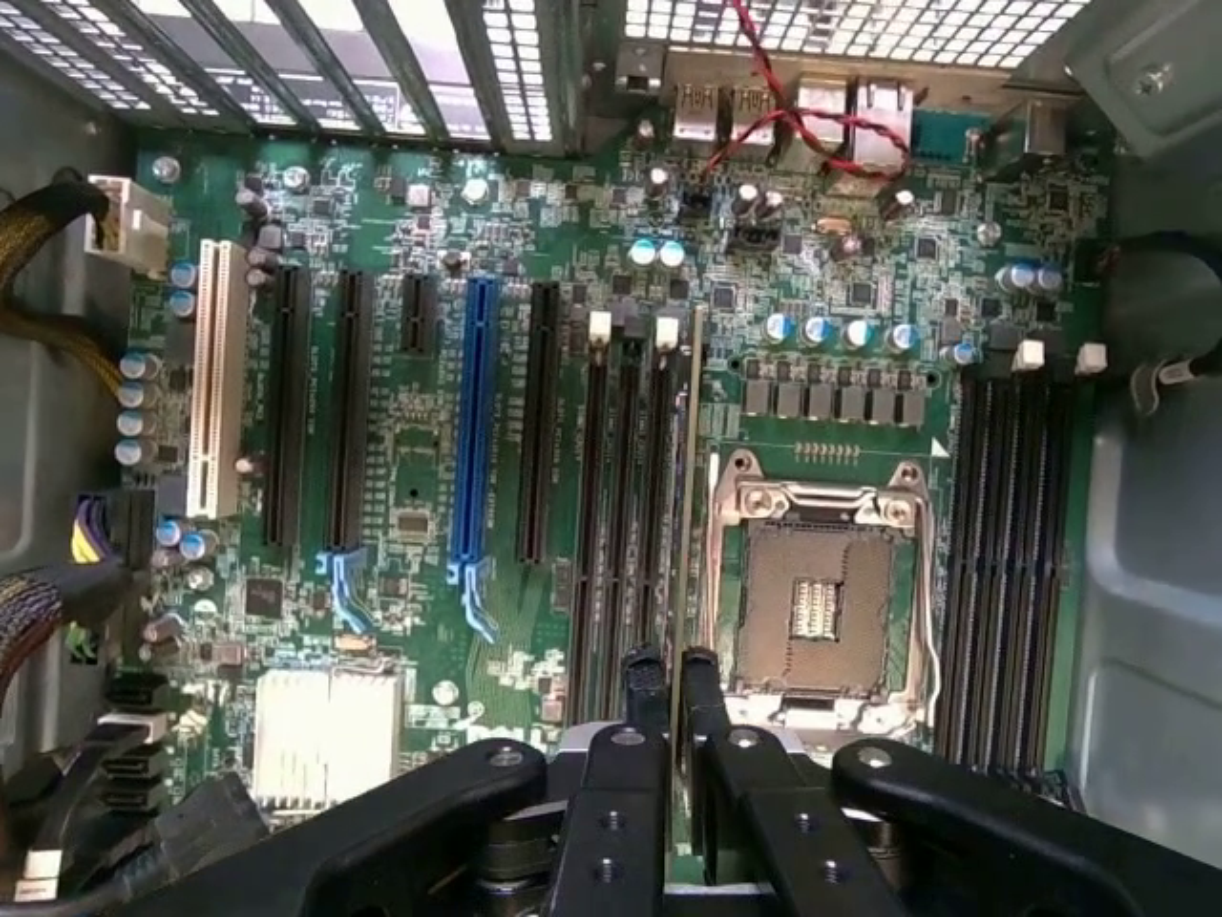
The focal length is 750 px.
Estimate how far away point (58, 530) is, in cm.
22.5
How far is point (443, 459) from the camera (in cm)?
24.7
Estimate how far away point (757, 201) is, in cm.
24.1
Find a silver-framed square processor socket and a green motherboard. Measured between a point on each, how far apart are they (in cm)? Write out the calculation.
Silver-framed square processor socket: pixel (827, 602), depth ≈ 25.0 cm
Green motherboard: pixel (409, 411), depth ≈ 24.7 cm
Offset across the image ≈ 15.2 cm
Depth offset = 25.0 - 24.7 = 0.3 cm
Straight-line distance = √(offset across the image² + depth offset²) = √(15.2² + 0.3²) = 15.2 cm
